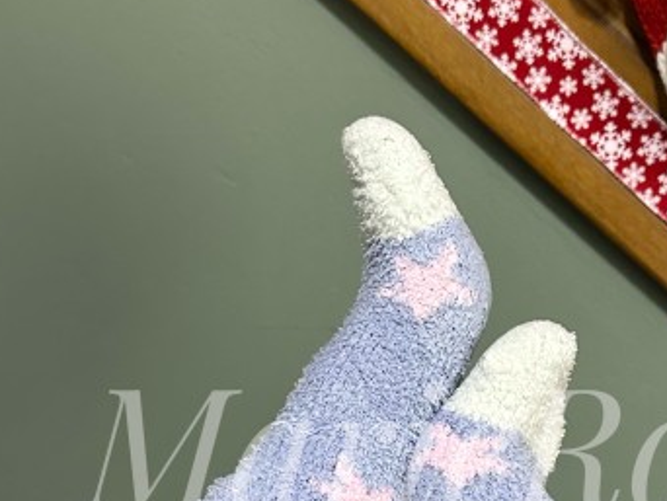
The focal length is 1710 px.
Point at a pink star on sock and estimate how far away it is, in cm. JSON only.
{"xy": [428, 283], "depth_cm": 75.0}
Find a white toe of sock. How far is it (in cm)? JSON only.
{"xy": [523, 386], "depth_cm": 74.8}
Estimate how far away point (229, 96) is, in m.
0.811
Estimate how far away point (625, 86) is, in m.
0.785
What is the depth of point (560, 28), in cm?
77.6
